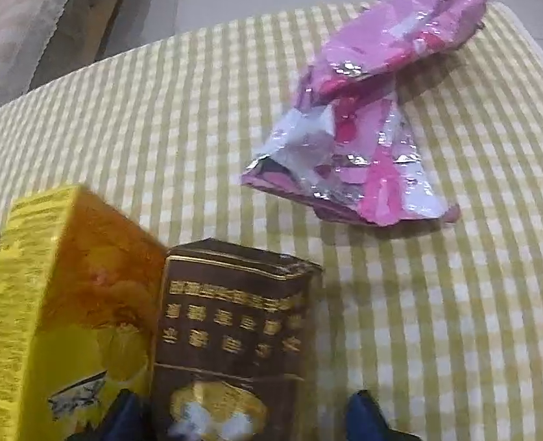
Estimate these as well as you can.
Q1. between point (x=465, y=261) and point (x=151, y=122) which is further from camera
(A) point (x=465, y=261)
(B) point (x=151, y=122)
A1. (B)

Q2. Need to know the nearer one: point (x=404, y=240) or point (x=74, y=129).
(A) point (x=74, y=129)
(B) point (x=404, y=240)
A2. (B)

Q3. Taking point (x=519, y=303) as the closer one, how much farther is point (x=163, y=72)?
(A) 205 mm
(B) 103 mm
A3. (B)

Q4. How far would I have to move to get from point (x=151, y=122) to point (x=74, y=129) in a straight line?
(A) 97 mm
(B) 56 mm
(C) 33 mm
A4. (B)

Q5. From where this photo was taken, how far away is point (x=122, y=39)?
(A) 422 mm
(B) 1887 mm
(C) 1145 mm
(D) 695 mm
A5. (C)

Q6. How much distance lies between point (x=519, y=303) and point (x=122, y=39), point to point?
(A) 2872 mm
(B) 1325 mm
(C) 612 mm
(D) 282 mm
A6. (B)

